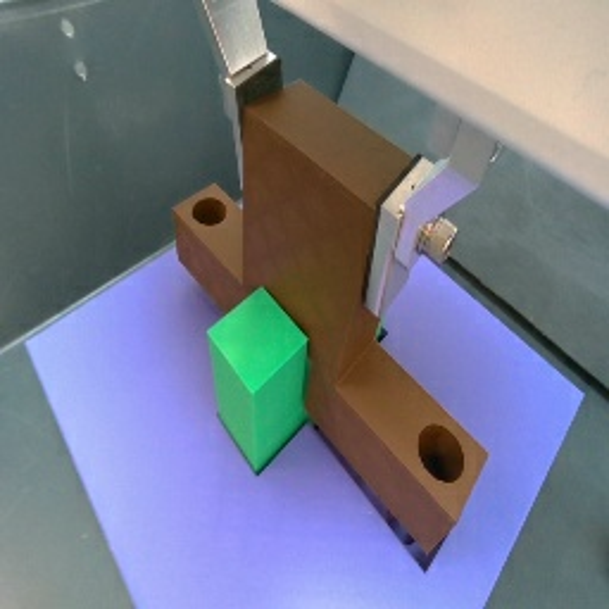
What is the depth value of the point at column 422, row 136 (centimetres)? Roughly 36.0 cm
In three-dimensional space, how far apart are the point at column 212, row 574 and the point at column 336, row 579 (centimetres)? Roughly 5.3 cm
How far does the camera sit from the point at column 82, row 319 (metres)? Roughly 0.218 m
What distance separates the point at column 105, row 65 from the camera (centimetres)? Roughly 26.3 cm
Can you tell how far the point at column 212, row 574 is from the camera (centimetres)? Roughly 15.6 cm
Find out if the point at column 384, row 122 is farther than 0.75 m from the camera No
